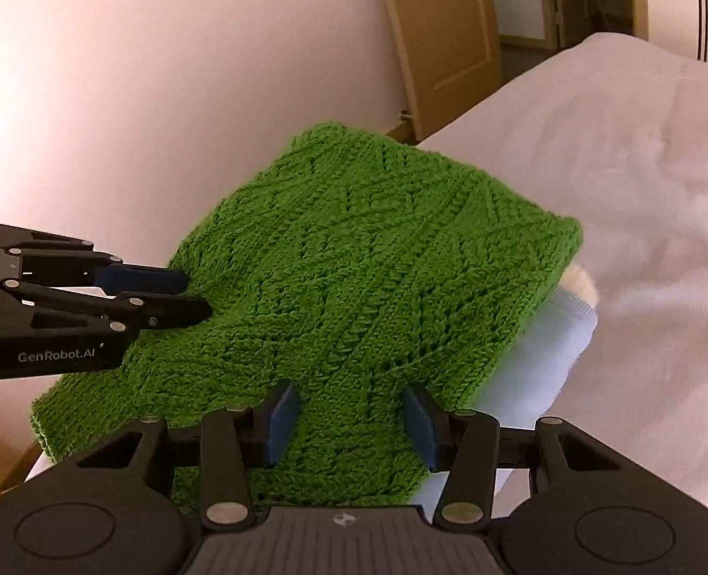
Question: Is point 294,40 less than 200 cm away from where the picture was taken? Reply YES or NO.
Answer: YES

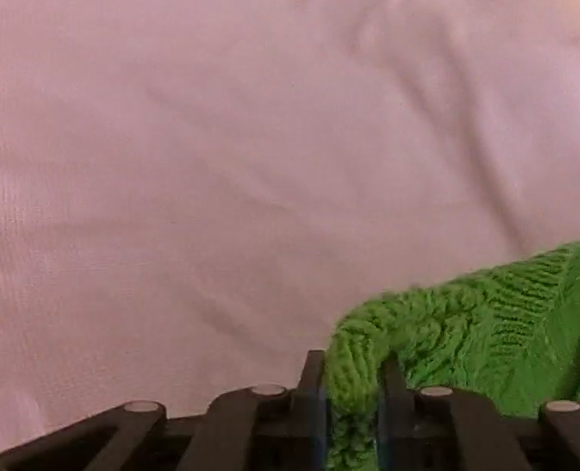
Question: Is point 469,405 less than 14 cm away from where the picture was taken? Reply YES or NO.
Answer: YES

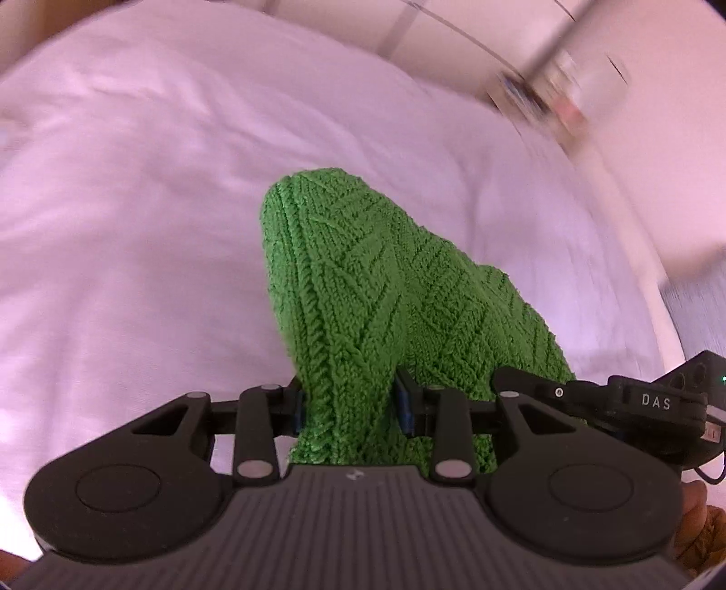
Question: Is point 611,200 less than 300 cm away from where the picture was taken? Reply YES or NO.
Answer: YES

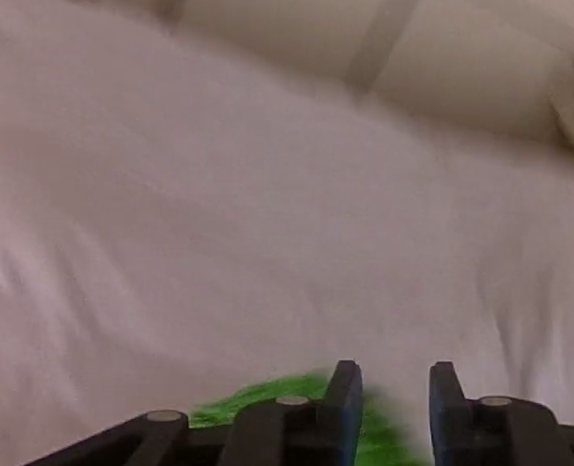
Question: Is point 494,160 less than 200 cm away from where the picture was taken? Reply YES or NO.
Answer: YES

